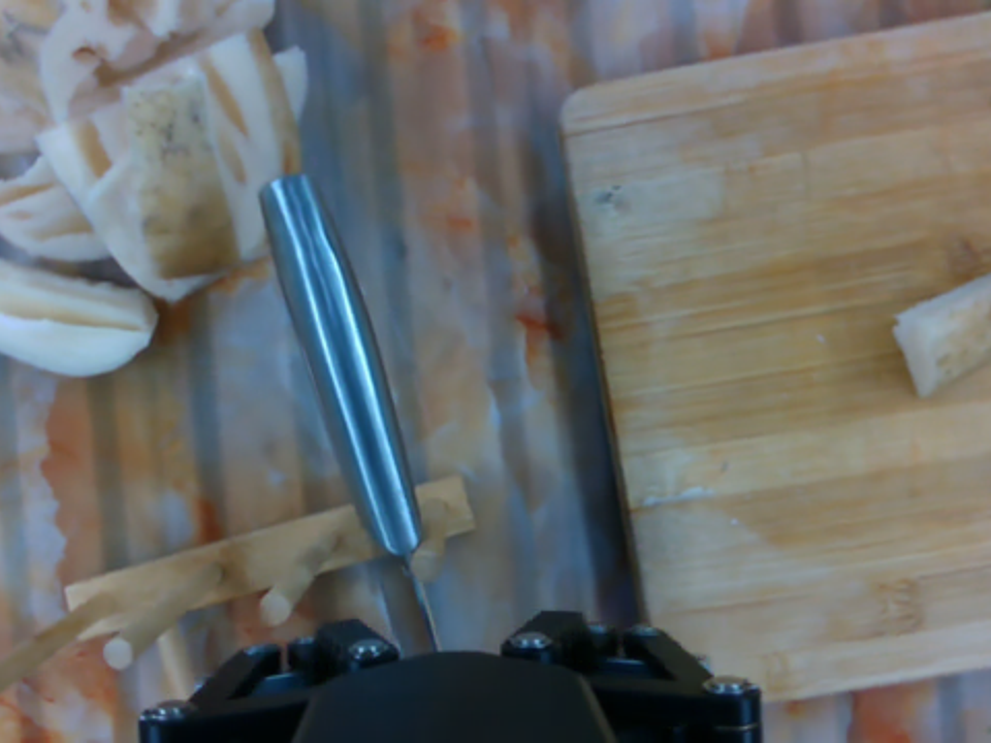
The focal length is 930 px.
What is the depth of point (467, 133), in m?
0.366
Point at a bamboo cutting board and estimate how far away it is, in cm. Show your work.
Position in the image: (870, 525)
Endpoints: (832, 44), (932, 674)
Size in pixels = sqrt((932 - 832)^2 + (674 - 44)^2) = 638 px
True size ≈ 23.5 cm
Depth = focal length * true size / size in pixels = 930 * 23.5 / 638 = 34.3 cm
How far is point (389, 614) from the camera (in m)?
0.366
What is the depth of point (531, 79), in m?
0.365
